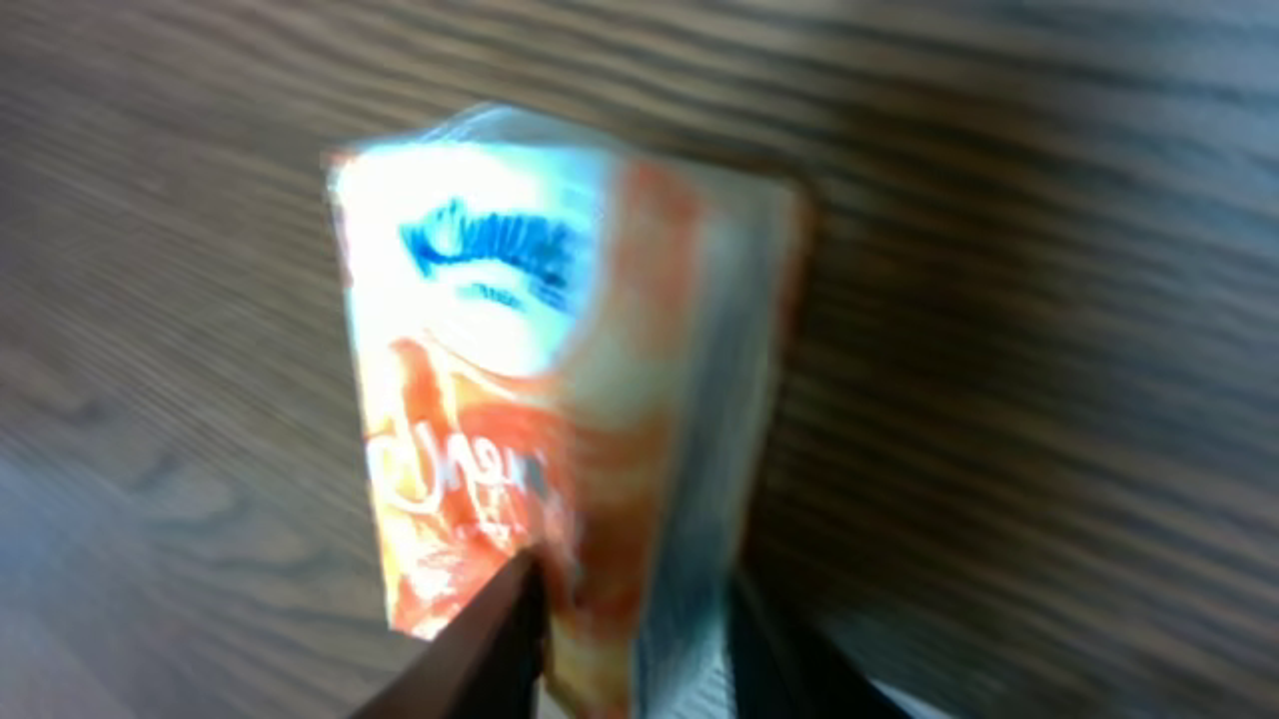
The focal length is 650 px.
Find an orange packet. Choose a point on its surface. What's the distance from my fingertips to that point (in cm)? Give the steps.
Where the fingertips would meet: at (632, 595), depth ~ 9.5 cm
Orange packet: at (560, 380), depth ~ 7.0 cm
Forward = object depth - fingertip depth = 7.0 - 9.5 = -2.5 cm
Right of the fingertips ~ -0.8 cm
Down from the fingertips ~ -3.2 cm
Distance = sqrt(forward**2 + right**2 + down**2) = sqrt((-2.5)**2 + (-0.8)**2 + (-3.2)**2) = 4.1 cm
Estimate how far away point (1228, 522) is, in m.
0.068
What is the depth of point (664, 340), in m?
0.068
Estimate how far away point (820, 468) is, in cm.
8.7
